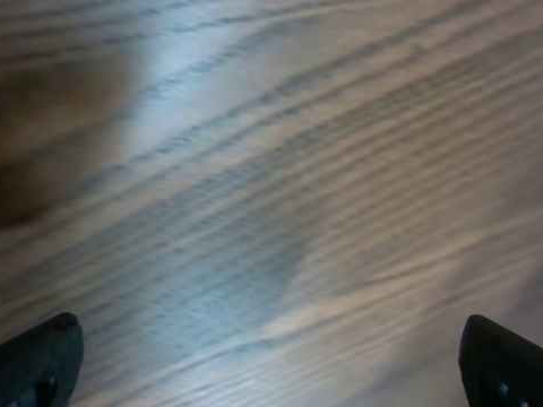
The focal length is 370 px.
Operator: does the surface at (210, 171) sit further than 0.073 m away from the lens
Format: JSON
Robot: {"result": true}
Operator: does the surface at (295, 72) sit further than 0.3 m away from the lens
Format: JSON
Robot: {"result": false}
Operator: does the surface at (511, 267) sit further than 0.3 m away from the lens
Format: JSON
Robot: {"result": false}
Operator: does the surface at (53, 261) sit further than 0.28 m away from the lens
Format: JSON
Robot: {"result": false}
